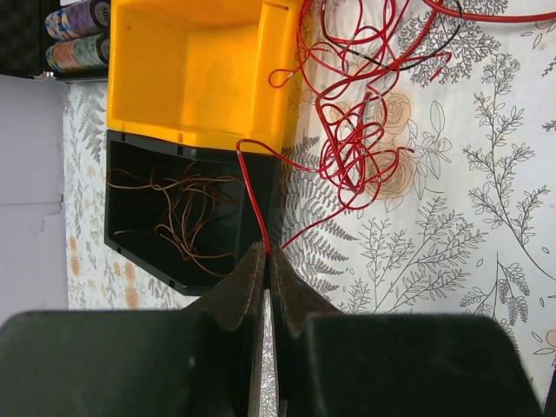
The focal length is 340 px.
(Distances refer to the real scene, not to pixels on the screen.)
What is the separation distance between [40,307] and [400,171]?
27.11 inches

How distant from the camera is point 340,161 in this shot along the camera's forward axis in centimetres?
25.6

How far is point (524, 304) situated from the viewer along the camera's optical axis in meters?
0.20

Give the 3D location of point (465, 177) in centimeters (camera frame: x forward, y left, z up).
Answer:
(21.0, -12.1, 2.1)

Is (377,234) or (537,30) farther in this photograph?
(377,234)

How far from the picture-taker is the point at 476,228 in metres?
0.21

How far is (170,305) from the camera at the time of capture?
1.412 ft

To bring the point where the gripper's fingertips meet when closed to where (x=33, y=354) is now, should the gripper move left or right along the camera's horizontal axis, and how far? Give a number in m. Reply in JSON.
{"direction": "left", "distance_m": 0.021}

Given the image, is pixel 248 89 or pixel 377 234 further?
pixel 248 89

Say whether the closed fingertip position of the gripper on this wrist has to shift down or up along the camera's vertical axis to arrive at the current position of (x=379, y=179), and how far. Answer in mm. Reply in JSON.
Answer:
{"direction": "up", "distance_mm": 41}

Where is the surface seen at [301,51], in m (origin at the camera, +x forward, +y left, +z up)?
(0.268, -0.024, 0.127)

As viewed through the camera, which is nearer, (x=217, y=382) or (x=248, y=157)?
(x=217, y=382)

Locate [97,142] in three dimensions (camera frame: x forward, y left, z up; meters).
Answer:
(0.517, 0.265, 0.106)

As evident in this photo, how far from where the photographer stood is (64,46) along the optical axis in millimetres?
455

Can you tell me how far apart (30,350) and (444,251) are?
23.4 cm

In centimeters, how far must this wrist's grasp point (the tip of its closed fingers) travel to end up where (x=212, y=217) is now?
21.6

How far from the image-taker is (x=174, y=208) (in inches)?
15.50

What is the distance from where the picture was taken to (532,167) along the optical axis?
0.19 meters

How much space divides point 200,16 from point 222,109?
0.08m

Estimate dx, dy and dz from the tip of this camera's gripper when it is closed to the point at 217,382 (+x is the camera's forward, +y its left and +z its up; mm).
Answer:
(-109, 5, -2)

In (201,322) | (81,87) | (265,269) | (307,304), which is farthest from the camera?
(81,87)

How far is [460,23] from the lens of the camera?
204mm

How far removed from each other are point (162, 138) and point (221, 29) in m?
0.13

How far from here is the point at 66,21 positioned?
1.456 feet

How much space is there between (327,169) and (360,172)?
3.0 cm

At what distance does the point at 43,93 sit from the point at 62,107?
36mm

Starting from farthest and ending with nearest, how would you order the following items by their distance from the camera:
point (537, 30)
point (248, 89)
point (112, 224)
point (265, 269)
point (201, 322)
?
1. point (112, 224)
2. point (248, 89)
3. point (537, 30)
4. point (265, 269)
5. point (201, 322)
